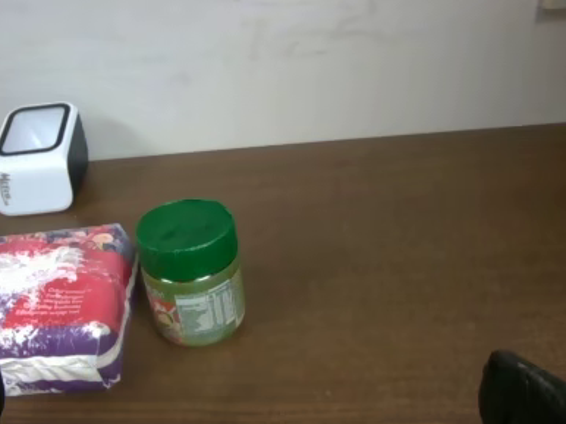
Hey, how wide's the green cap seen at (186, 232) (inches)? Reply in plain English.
Width-wise, the green cap seen at (186, 232) comes in at 2.5 inches.

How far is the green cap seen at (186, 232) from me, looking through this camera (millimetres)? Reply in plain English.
Relative to the camera, the green cap seen at (186, 232) sits at a depth of 306 millimetres.

